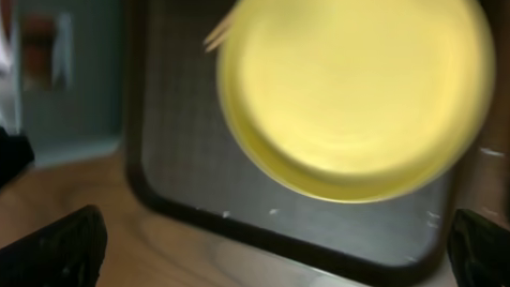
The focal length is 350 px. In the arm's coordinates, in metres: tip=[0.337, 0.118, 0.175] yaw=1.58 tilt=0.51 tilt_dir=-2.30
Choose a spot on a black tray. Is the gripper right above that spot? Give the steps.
Black tray: pixel (374, 242)
Going straight down, the gripper lands at: (364, 137)
Gap right in the picture ≈ 0.009 m
Gap up in the picture ≈ -0.082 m
Picture right, in the arm's axes = (cos(yaw), sin(yaw)) = (cos(1.58), sin(1.58)) = (-0.009, 1.000)
Picture up, in the arm's axes = (-sin(yaw), cos(yaw)) = (-1.000, -0.009)
Move = gap right * picture right + gap up * picture up = 0.009 * (-0.009, 1.000) + (-0.082) * (-1.000, -0.009) = (0.082, 0.010) m
Goal = tip + move = (0.337, 0.118) + (0.082, 0.010) = (0.419, 0.128) m
Length of the move = sqrt(0.082^2 + 0.010^2) = 0.083 m
Lined up (within 0.02 m)? 0.083 >= 0.02, so no
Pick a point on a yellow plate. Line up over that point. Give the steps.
Yellow plate: pixel (357, 69)
Going straight down, the gripper lands at: (364, 137)
Gap right in the picture ≈ -0.007 m
Gap up in the picture ≈ 0.050 m
Picture right, in the arm's axes = (cos(yaw), sin(yaw)) = (cos(1.58), sin(1.58)) = (-0.009, 1.000)
Picture up, in the arm's axes = (-sin(yaw), cos(yaw)) = (-1.000, -0.009)
Move = gap right * picture right + gap up * picture up = -0.007 * (-0.009, 1.000) + 0.050 * (-1.000, -0.009) = (-0.050, -0.007) m
Goal = tip + move = (0.337, 0.118) + (-0.050, -0.007) = (0.287, 0.111) m
Length of the move = sqrt((-0.050)^2 + (-0.007)^2) = 0.050 m
Lined up already (within 0.02 m)? 0.050 >= 0.02, so no
